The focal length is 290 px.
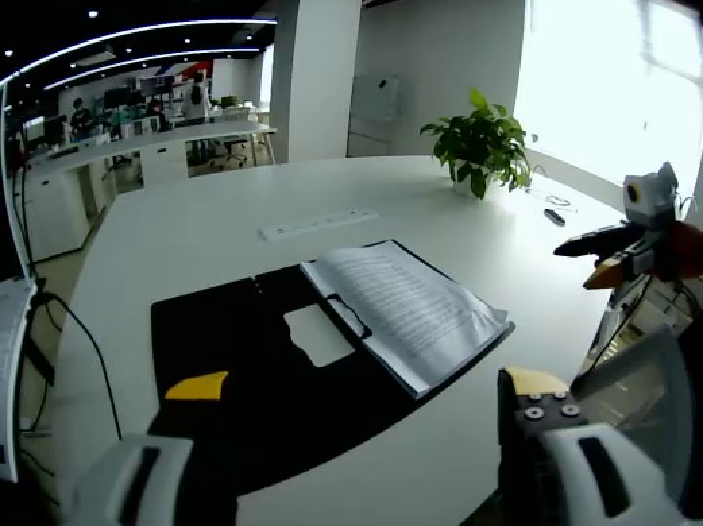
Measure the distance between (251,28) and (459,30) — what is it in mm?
5044

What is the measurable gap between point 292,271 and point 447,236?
14.67 inches

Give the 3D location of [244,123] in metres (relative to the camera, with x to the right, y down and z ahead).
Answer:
(-1.198, -1.517, 2.718)

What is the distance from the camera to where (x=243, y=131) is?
6.999 feet

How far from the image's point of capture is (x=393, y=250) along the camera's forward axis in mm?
564

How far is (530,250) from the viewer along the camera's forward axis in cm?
62.3

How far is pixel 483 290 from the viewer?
474 millimetres

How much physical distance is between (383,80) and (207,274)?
3.335 metres

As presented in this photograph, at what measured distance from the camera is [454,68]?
229.5 centimetres

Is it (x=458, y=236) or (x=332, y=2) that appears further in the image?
(x=332, y=2)

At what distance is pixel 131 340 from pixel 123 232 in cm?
40.9

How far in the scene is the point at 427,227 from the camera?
0.682 meters

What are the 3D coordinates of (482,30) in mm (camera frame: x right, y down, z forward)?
(1258, -2263, 1861)

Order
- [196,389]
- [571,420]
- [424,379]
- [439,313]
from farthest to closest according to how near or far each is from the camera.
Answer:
[439,313] > [424,379] > [196,389] > [571,420]

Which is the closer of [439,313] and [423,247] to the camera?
[439,313]

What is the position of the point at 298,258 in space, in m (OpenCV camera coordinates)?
(-0.098, -0.008, 0.526)

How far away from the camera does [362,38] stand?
309.6cm

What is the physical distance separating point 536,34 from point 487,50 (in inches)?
21.86

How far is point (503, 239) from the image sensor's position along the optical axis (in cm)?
65.8

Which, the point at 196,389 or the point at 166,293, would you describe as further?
the point at 166,293

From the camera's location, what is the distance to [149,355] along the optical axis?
298mm

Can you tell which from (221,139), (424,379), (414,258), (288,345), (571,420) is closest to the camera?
(571,420)

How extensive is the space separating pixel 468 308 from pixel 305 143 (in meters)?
2.853
